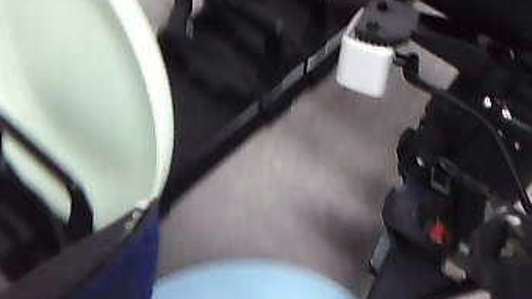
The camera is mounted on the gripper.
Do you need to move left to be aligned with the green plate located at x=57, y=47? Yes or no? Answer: Yes
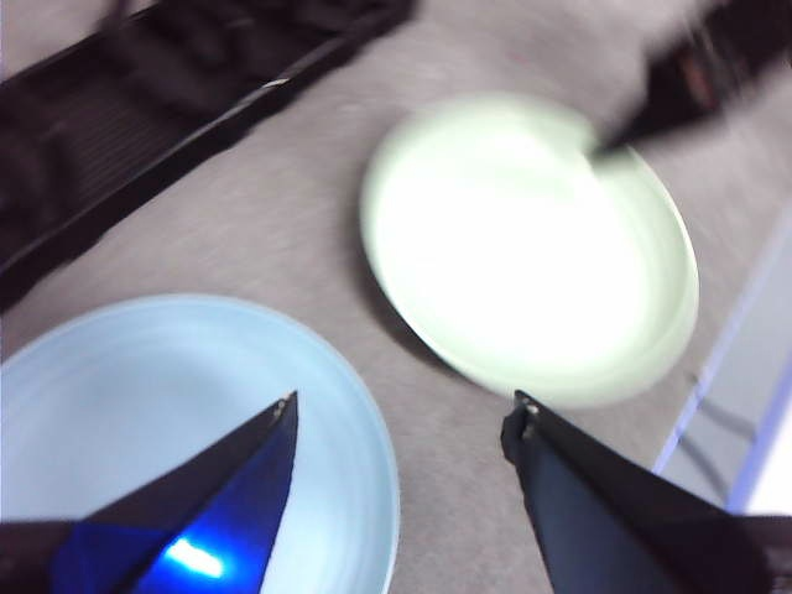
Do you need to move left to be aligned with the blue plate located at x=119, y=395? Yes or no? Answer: Yes
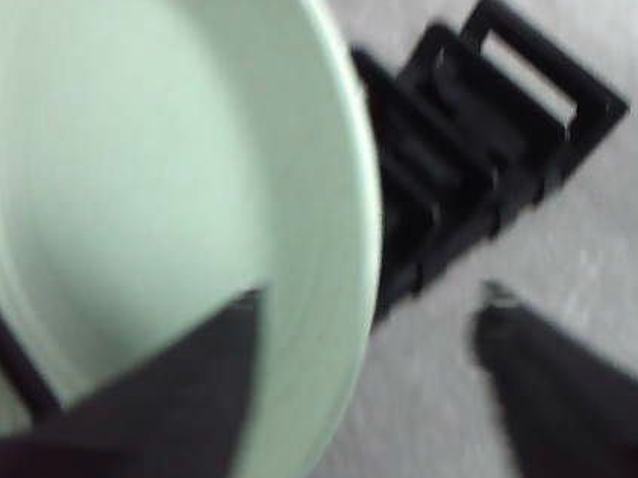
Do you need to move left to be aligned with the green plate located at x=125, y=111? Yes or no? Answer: Yes
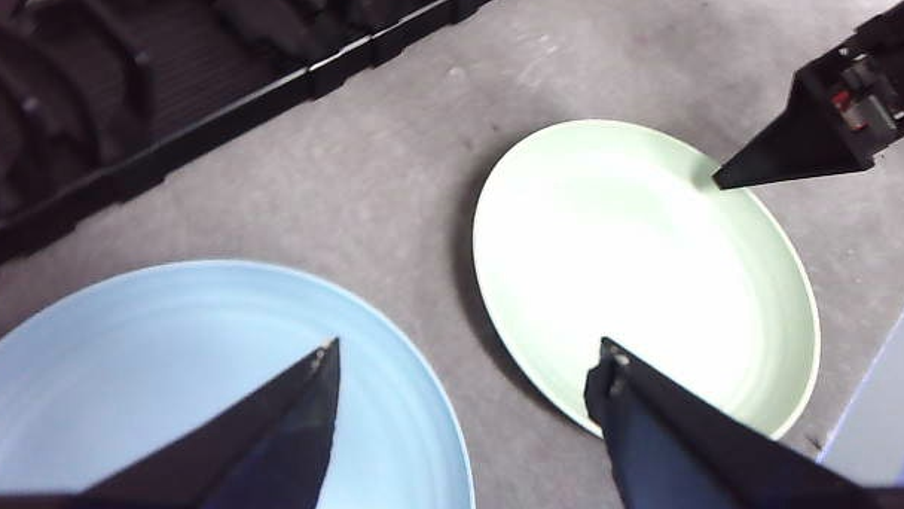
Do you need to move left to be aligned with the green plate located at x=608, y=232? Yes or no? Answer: No
